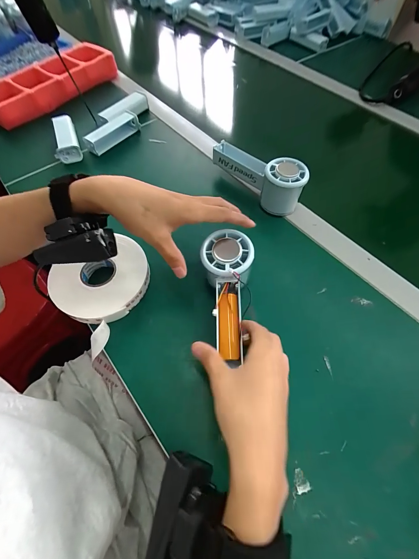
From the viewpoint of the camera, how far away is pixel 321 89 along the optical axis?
1.988 ft

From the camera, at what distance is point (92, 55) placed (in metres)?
0.575

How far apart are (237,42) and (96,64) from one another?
0.395 meters

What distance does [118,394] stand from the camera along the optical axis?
425 mm

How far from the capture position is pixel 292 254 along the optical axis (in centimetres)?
36.4

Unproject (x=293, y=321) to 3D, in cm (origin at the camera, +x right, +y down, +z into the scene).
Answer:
(9.9, 4.9, 31.1)

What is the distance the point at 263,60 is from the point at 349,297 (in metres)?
0.641

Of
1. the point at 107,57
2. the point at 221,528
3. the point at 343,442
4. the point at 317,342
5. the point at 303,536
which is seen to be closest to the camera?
the point at 221,528

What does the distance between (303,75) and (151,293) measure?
0.588 m

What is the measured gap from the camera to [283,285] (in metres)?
0.340

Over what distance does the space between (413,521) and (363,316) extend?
0.182 meters

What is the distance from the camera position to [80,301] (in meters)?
0.306

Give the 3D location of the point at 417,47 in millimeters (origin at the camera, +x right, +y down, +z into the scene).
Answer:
(519, -578, 660)

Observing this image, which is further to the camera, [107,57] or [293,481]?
[107,57]

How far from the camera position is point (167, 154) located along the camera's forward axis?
1.618 ft

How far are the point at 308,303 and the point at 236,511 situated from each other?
221mm

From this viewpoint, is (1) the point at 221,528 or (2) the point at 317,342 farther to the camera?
(2) the point at 317,342

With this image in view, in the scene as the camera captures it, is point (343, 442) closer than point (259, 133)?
Yes

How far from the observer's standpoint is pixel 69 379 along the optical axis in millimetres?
418

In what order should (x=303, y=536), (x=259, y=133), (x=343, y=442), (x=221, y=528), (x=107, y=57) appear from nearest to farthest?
1. (x=221, y=528)
2. (x=303, y=536)
3. (x=343, y=442)
4. (x=107, y=57)
5. (x=259, y=133)

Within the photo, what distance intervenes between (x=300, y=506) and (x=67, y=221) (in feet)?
1.040

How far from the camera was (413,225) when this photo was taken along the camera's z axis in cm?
129.6

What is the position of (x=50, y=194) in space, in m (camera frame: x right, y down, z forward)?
(-0.150, -0.080, 0.250)
